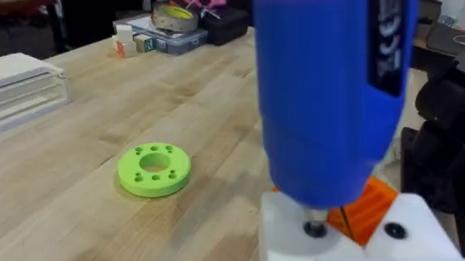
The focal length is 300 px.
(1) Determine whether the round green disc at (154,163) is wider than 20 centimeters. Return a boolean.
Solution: False
